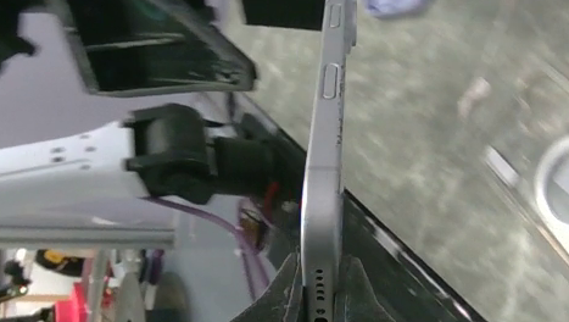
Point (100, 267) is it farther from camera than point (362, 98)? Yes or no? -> yes
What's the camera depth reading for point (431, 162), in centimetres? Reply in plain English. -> 37.9 cm.
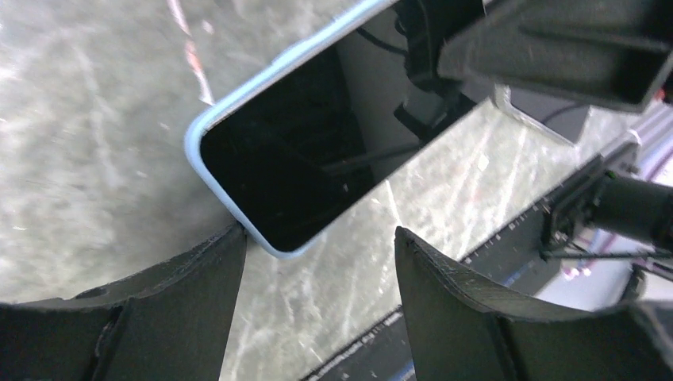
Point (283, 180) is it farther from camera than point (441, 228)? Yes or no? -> no
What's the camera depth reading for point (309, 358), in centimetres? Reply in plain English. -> 20.6 cm.
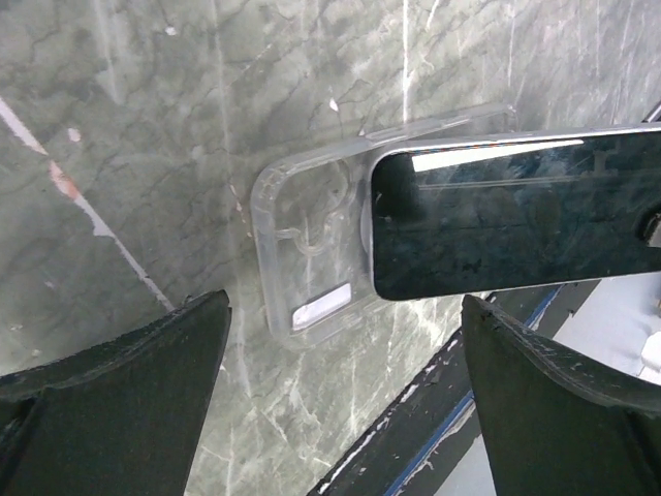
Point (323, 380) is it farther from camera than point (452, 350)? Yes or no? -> no
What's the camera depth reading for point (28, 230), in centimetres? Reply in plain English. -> 11.5 cm.
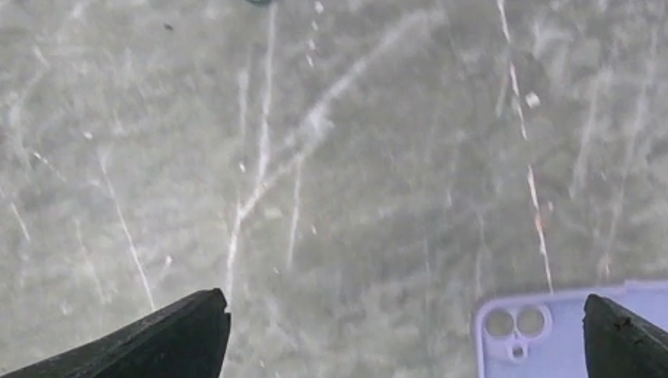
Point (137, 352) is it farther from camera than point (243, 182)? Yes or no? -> no
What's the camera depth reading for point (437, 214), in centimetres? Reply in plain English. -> 34.5 cm.
